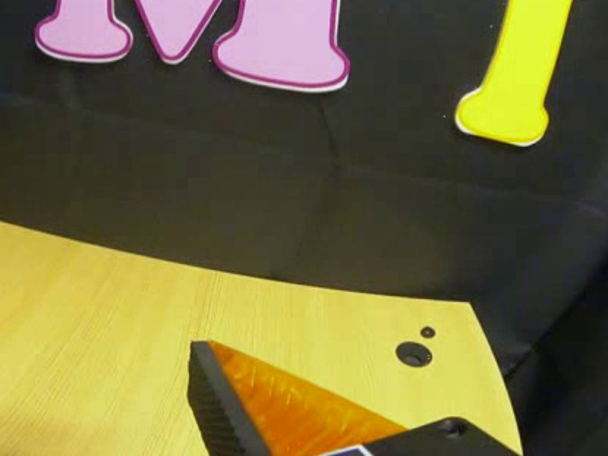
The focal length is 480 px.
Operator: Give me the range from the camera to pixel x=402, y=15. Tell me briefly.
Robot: 46.1 cm.
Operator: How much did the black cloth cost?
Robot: Can't tell from the photo
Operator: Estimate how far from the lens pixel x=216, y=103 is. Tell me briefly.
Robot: 50.8 cm.
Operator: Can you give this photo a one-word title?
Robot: Lettering
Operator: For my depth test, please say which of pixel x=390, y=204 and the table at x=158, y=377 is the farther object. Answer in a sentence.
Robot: Pixel x=390, y=204 is more distant.
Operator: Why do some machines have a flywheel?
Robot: A flywheel stores spinning energy and helps keep the machine's speed steady.
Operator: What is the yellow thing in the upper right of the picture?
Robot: A cut-out letter
